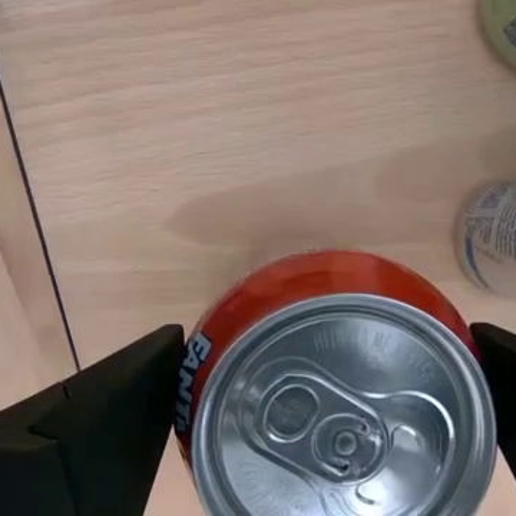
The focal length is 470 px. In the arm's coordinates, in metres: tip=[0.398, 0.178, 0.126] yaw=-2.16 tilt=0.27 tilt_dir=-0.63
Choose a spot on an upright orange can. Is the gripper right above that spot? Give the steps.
Upright orange can: at (326, 394)
Where the gripper would land: (332, 340)
Offset right in the image ≈ -0.004 m
Offset up in the image ≈ -0.004 m
Image right, in the arm's axes = (cos(yaw), sin(yaw)) = (cos(-2.16), sin(-2.16)) = (-0.556, -0.831)
Image up, in the arm's axes = (-sin(yaw), cos(yaw)) = (0.831, -0.556)
Move = offset right × image right + offset up × image up = -0.004 × (-0.556, -0.831) + (-0.004) × (0.831, -0.556) = (-0.001, 0.006) m
Goal = tip + move = (0.398, 0.178) + (-0.001, 0.006) = (0.397, 0.184) m
Distance to move = √((-0.001)² + 0.006²) = 0.006 m
Lined up (within 0.02 m)? 0.006 < 0.02, so yes
